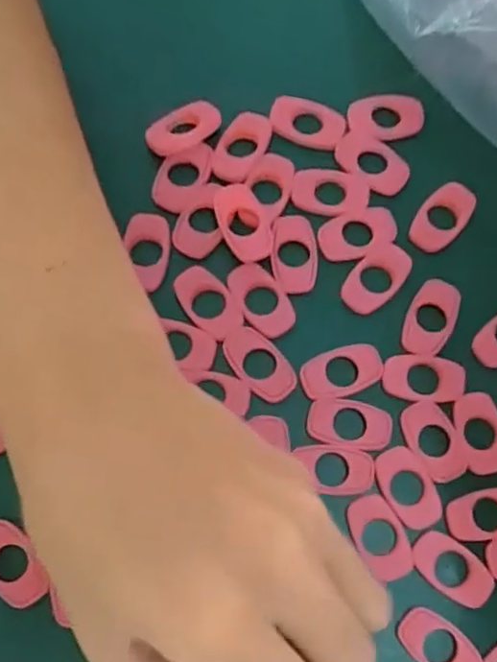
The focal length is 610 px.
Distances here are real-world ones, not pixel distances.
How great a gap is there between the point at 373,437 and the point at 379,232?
8.6 cm

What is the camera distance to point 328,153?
275 mm

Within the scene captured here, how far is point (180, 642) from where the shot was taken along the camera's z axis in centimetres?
12.6

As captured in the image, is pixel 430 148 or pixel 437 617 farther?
pixel 430 148

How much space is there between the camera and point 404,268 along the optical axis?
0.837ft

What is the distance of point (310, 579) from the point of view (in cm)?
13.7

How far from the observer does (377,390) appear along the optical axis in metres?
0.237

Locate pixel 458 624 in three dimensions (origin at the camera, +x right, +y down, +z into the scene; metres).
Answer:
(0.078, 0.107, 0.204)

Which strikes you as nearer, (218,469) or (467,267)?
(218,469)

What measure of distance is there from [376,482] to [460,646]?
6.7 centimetres

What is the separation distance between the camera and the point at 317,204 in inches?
10.48

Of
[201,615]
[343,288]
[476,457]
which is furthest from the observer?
[343,288]

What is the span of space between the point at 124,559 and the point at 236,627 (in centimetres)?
2.9

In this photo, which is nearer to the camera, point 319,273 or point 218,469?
point 218,469

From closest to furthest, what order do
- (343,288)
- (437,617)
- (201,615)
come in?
(201,615)
(437,617)
(343,288)

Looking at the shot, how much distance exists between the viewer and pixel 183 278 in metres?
0.255

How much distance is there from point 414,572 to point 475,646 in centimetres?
3.4

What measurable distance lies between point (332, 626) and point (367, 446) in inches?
3.83

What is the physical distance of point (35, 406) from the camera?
16.0 centimetres

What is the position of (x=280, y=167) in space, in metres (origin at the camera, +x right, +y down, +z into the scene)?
(0.015, -0.065, 0.270)

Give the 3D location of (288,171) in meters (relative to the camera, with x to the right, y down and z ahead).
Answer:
(0.018, -0.063, 0.269)

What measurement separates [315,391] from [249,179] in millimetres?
92

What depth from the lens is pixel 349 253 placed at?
259 millimetres
